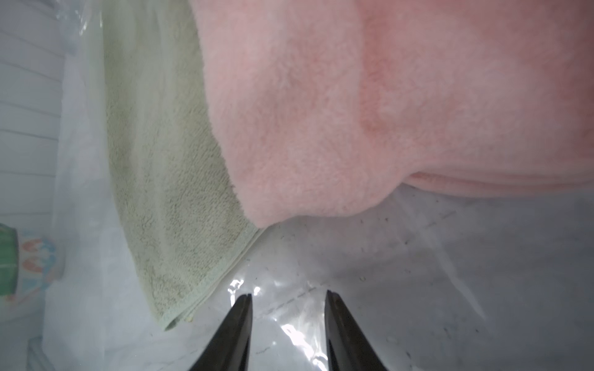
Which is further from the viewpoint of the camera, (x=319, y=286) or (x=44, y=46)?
(x=44, y=46)

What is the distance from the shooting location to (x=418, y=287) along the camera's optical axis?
0.324ft

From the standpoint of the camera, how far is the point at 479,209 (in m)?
0.090

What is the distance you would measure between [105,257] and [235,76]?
33.2cm

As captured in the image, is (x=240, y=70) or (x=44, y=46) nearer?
(x=240, y=70)

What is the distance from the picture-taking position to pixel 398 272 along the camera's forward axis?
0.340ft

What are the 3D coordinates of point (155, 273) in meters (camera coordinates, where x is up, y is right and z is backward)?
(-0.062, -0.102, -0.156)

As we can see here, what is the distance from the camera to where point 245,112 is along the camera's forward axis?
0.240 feet

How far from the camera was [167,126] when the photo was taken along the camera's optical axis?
0.147 meters

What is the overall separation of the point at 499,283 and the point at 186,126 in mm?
182

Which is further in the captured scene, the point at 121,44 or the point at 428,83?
the point at 121,44

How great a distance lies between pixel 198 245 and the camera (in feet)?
0.463

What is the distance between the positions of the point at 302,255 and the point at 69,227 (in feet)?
1.496

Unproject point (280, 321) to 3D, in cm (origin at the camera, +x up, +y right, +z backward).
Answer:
(-8.3, -0.7, -13.5)

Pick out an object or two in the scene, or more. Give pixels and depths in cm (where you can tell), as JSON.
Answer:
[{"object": "pink towel", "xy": [337, 113]}, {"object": "pale green folded towel", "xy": [166, 180], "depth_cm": 14.9}]

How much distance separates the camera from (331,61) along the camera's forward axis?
0.068 meters

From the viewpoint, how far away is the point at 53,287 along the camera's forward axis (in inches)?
14.82

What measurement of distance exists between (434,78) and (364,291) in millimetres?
96
